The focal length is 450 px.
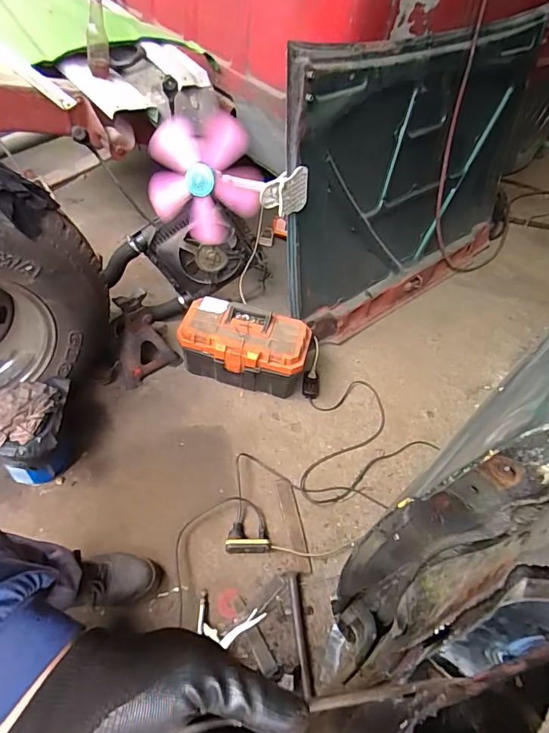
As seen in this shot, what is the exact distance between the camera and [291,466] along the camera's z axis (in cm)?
133.4

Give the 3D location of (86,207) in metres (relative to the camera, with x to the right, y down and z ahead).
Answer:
(-0.864, -0.732, 2.039)

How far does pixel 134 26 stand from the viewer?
1393 millimetres

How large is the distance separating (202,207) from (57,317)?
20.79 inches

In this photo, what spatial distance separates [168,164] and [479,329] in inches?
53.25

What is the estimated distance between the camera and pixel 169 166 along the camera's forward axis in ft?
3.698

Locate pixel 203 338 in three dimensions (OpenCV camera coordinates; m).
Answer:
(-0.217, -0.086, 1.350)

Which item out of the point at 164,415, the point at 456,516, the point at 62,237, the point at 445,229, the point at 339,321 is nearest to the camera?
the point at 456,516

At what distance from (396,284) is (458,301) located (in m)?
0.344

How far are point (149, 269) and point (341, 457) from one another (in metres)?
1.033

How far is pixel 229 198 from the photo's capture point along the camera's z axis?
1.164 meters

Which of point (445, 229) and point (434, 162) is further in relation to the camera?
point (445, 229)

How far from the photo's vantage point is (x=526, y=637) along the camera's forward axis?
0.256 metres

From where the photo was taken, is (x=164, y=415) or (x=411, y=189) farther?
(x=411, y=189)

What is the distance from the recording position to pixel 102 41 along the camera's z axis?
1.240 meters

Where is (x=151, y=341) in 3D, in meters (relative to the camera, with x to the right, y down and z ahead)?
(-0.406, -0.081, 1.467)

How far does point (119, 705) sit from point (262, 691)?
0.076 meters

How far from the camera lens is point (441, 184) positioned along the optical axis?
175.7 cm

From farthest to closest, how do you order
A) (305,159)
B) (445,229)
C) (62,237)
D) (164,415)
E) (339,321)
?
(445,229), (339,321), (164,415), (305,159), (62,237)

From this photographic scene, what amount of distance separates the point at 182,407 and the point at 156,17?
1.524m

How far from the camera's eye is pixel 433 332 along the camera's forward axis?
178.7cm

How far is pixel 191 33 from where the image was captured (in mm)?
1718

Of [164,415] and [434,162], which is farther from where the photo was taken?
[434,162]
